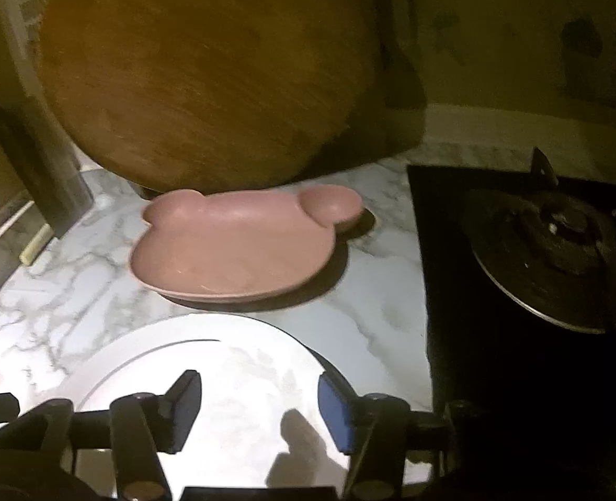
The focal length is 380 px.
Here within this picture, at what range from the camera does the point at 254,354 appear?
25.6 cm

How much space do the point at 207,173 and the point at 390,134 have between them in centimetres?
25.9

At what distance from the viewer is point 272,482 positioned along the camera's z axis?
19.3 centimetres

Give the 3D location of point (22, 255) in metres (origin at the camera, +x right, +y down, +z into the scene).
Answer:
(-0.365, -0.002, 0.405)

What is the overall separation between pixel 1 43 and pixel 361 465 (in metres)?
0.604

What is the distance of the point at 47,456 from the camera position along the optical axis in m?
0.053

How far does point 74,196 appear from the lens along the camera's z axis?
479 millimetres

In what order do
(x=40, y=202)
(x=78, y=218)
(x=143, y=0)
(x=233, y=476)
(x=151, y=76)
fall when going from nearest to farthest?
(x=233, y=476) → (x=143, y=0) → (x=151, y=76) → (x=40, y=202) → (x=78, y=218)

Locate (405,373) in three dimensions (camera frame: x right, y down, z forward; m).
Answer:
(0.070, 0.084, 0.257)

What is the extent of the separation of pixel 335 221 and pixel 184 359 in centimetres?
19.5

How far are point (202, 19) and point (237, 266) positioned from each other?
0.256 metres

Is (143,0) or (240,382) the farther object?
(143,0)

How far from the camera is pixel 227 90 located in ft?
1.280

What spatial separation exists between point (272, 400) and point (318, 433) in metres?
0.039

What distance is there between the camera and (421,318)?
0.296 meters

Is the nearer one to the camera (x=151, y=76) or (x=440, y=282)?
(x=440, y=282)

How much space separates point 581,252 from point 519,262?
0.060m

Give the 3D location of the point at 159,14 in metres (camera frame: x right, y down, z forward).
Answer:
(-0.140, -0.244, 0.322)

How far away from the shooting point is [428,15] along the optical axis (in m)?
0.440

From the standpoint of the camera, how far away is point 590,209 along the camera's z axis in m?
0.316

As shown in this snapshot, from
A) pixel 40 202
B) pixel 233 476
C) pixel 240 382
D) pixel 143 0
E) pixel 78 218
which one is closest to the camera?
pixel 233 476

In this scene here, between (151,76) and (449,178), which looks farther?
(449,178)

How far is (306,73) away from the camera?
0.391 m
